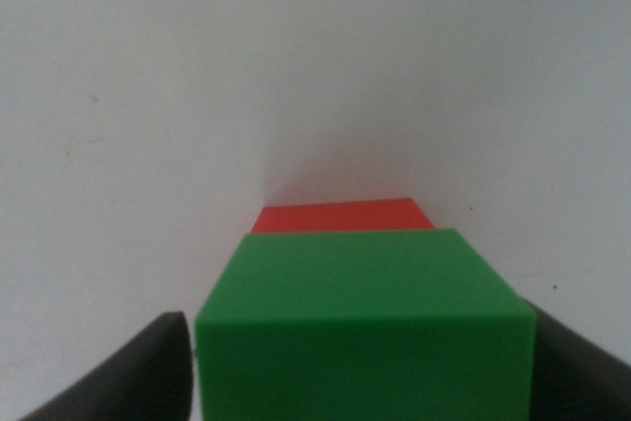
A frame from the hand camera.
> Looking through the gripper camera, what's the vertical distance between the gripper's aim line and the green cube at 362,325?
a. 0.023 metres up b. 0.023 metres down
a. 0.023 metres up
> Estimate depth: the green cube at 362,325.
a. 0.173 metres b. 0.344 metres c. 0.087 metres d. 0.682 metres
c. 0.087 metres
